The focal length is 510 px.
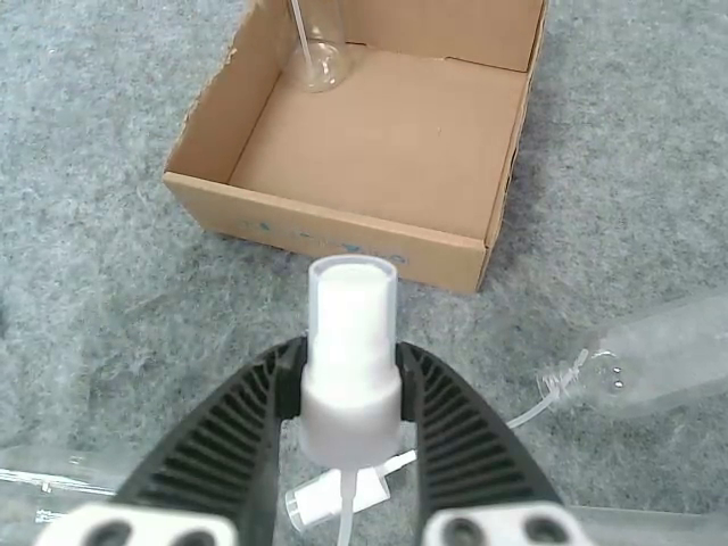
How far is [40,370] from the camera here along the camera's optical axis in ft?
1.045

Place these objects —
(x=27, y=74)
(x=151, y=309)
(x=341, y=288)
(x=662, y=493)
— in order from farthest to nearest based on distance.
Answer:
(x=27, y=74)
(x=151, y=309)
(x=662, y=493)
(x=341, y=288)

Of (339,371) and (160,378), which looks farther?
(160,378)

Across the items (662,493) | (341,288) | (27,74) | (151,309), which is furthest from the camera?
(27,74)

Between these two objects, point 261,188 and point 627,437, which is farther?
point 261,188

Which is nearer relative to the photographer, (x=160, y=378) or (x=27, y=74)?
(x=160, y=378)

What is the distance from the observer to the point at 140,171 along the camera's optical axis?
378 mm

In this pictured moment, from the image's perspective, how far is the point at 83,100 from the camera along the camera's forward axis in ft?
1.384

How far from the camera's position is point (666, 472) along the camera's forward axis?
266mm

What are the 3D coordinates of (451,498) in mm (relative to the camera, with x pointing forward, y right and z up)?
(85, 13, -37)

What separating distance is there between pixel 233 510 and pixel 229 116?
31.7 centimetres

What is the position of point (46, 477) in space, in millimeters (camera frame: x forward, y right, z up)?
(284, -182, -113)

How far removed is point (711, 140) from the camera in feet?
1.178

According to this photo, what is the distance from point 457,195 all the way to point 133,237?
223 mm

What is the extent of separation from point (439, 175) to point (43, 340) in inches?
11.09

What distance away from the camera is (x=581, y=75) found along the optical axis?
39.1cm

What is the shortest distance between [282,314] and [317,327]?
20.2 centimetres

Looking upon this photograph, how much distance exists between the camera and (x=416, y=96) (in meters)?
0.391

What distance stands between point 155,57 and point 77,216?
16.5 centimetres

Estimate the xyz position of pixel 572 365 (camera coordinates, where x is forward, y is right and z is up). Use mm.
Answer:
(296, 114, -53)

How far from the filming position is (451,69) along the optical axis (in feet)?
1.297

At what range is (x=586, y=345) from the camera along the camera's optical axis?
30.1 centimetres
